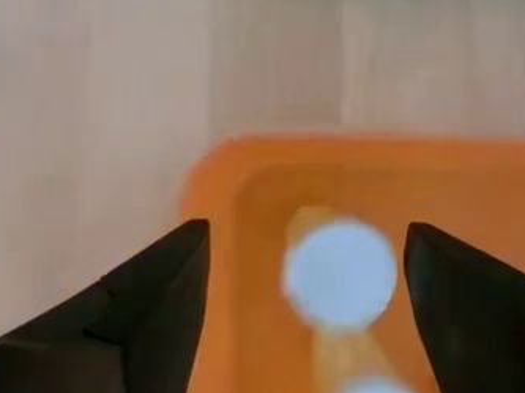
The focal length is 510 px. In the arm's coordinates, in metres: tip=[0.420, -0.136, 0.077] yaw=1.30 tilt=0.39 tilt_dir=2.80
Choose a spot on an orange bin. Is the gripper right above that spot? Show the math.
Orange bin: at (229, 187)
Going straight down, the gripper lands at: (302, 240)
Gap right in the picture ≈ -0.020 m
Gap up in the picture ≈ 0.013 m
Picture right, in the arm's axes = (cos(yaw), sin(yaw)) = (cos(1.30), sin(1.30)) = (0.267, 0.964)
Picture up, in the arm's axes = (-sin(yaw), cos(yaw)) = (-0.964, 0.267)
Move = gap right × picture right + gap up × picture up = -0.020 × (0.267, 0.964) + 0.013 × (-0.964, 0.267) = (-0.018, -0.016) m
Target = tip + move = (0.420, -0.136) + (-0.018, -0.016) = (0.402, -0.152) m
Length of the move = √((-0.018)² + (-0.016)²) = 0.024 m
Lined up (within 0.02 m)? 0.024 ≥ 0.02, so no
